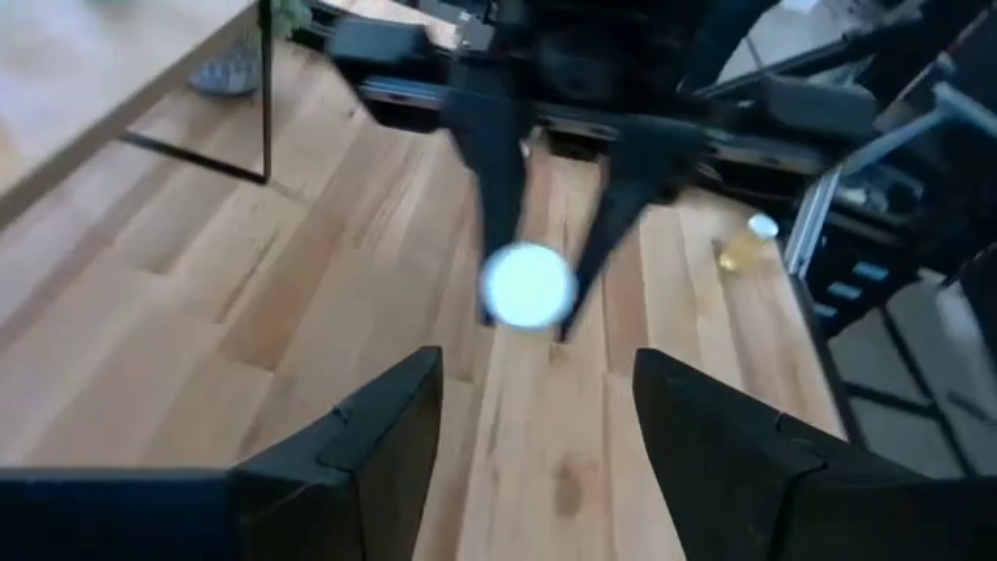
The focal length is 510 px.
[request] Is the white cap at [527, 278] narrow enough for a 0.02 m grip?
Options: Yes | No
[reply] No
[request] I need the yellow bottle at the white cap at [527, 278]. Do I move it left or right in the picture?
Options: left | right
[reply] left
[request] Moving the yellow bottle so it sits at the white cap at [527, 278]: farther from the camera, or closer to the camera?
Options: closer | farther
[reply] closer
